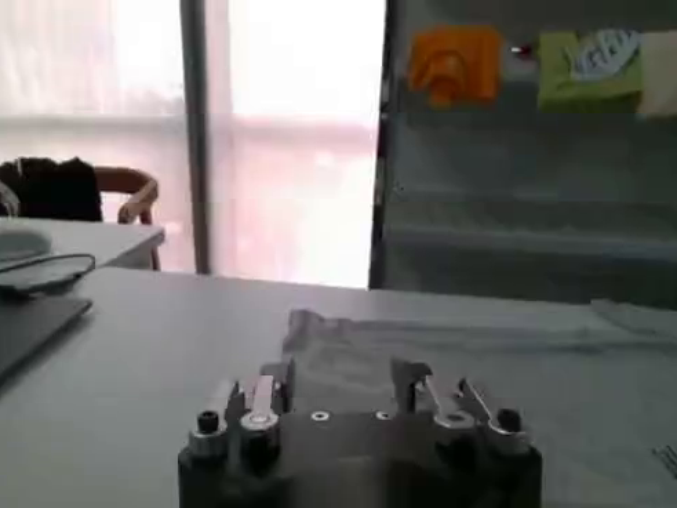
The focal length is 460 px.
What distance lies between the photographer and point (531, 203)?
4.339 ft

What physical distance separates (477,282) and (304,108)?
2.692 feet

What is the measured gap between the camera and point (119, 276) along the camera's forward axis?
55.8 centimetres

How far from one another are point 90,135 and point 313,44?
37.66 inches

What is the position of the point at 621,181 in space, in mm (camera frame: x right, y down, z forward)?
(807, -207, 1334)

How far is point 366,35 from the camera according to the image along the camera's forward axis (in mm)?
1468

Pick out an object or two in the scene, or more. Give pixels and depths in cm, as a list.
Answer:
- shirt (468, 345): 42.7 cm

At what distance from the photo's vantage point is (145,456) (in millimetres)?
275

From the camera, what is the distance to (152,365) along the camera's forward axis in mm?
373

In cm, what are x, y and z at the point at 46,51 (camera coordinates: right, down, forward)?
(-110.8, -76.6, 166.8)

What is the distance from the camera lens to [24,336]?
0.385 meters

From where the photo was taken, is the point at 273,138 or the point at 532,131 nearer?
the point at 532,131

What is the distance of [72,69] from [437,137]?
1.390 meters

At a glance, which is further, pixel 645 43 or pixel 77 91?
pixel 77 91

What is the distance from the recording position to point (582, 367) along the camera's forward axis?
400 mm

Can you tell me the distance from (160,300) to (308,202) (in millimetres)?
1195

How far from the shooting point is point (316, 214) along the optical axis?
1.672 meters

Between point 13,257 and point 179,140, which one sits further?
point 179,140
